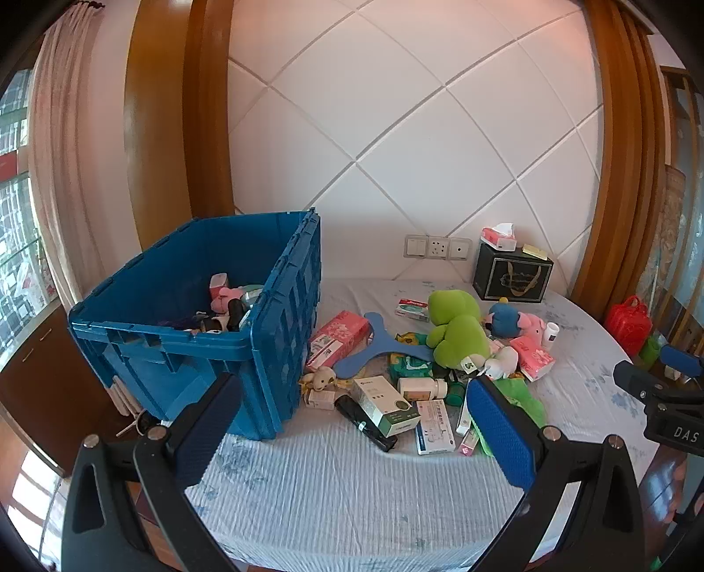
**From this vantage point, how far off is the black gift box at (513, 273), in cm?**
Its depth is about 82.8 cm.

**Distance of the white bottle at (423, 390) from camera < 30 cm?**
No

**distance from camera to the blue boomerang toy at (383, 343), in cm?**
66.8 cm from the camera.

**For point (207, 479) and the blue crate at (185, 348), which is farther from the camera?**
Point (207, 479) is more distant.

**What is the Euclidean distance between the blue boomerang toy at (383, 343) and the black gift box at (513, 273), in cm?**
Around 55.3 cm.

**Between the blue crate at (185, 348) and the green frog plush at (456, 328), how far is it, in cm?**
About 51.9 cm.

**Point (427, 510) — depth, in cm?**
Close to 33.7 cm.

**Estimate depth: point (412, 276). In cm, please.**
It's 102.9 cm away.

